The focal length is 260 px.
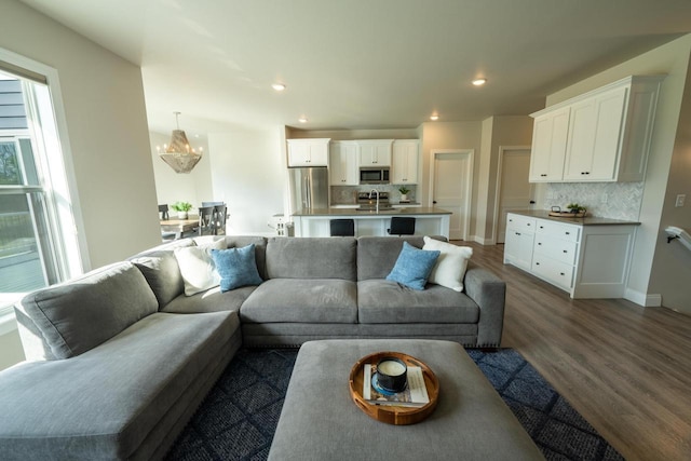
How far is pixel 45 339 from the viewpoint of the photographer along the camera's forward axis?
1.37 m

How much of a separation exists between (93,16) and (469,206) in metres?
6.22

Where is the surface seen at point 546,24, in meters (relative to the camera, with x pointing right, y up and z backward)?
(1.66, 1.70, -2.17)

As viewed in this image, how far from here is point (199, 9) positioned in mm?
1968

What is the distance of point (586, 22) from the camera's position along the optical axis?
216cm

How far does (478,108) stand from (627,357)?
413cm

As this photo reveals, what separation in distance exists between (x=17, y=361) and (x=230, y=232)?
17.0 ft

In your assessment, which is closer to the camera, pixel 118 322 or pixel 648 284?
pixel 118 322

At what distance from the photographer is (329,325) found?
202cm

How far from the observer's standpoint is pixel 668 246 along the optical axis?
2734mm

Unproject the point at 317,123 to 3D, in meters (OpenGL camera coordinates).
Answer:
(-0.60, 2.34, -5.75)

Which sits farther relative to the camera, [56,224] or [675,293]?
[675,293]

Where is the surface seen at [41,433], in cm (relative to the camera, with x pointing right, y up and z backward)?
(-113, -75, -98)

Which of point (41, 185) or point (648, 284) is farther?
point (648, 284)

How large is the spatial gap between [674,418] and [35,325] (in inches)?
140

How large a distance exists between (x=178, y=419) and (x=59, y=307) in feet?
2.84

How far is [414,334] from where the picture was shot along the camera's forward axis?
200 cm

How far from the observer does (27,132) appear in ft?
6.73

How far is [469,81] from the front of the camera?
11.2ft

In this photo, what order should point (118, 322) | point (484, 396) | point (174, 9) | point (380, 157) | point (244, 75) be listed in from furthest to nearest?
point (380, 157) > point (244, 75) > point (174, 9) > point (118, 322) > point (484, 396)

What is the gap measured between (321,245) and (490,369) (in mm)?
1688

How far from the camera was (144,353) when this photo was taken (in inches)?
54.2

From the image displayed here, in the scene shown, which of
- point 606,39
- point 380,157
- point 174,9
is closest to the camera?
point 174,9
